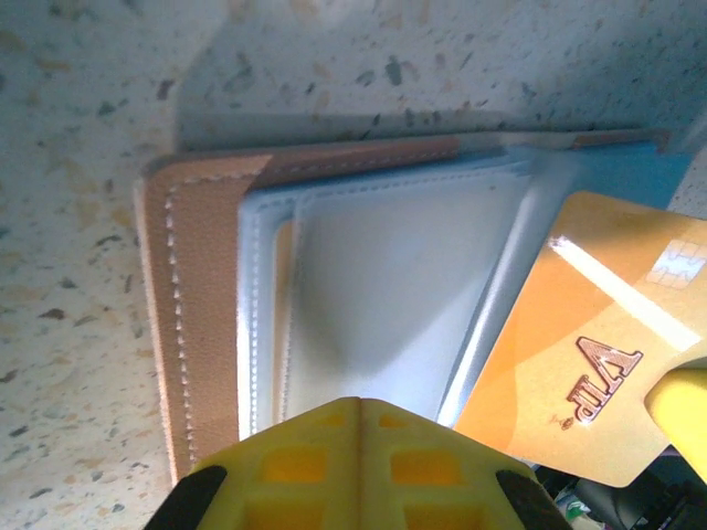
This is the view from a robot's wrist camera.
Camera distance of the yellow-tan credit card at (584, 332)?
=> 11.1cm
Does the point at (621, 108) lie farther from the camera than the point at (464, 184)? Write 1 for yes and 0 for no.
=> 1
Which is closest to the camera between the point at (266, 107) and the point at (594, 305)?
=> the point at (266, 107)
distance from camera to the point at (429, 456)?
=> 7.0cm
Along the viewing direction, how far away is the point at (109, 427)?
=> 7.4cm
Give the 3D distance separating the yellow-tan credit card at (584, 332) and the point at (594, 305).
=> 0.8cm
What's the camera depth reading for the point at (493, 128)?
=> 9.5cm
